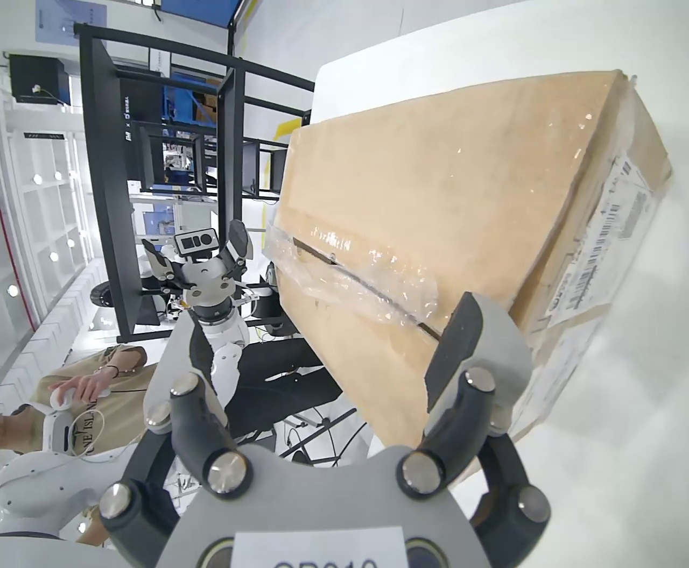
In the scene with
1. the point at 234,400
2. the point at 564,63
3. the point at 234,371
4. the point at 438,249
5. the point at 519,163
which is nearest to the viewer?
the point at 519,163

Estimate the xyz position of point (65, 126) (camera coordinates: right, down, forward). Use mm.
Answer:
(-3453, -2005, 3013)

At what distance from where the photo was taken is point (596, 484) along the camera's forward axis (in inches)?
7.74

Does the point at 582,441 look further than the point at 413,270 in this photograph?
Yes

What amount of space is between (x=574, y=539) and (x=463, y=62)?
496 mm

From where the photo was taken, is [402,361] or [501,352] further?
[402,361]

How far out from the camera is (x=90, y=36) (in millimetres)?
478

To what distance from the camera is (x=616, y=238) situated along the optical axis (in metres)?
0.130

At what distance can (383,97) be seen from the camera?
39.8 centimetres

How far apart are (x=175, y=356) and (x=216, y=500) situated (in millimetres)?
51

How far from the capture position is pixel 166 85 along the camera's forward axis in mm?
828

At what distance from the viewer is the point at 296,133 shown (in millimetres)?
298

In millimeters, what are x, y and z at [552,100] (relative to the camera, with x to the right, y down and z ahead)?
(80, -68, 88)

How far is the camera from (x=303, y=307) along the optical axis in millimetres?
309

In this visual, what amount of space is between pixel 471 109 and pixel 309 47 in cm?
206.7

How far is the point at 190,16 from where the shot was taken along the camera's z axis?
2.607 meters

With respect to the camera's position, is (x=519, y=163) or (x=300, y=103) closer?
(x=519, y=163)

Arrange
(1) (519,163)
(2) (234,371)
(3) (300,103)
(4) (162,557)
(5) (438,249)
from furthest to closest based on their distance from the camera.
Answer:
(3) (300,103) > (2) (234,371) > (5) (438,249) > (1) (519,163) > (4) (162,557)

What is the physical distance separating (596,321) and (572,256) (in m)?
0.132

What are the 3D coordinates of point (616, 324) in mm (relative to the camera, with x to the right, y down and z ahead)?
(219, 33, 187)

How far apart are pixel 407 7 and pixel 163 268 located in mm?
1349

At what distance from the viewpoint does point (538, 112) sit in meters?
0.094

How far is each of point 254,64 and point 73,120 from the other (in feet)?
13.948
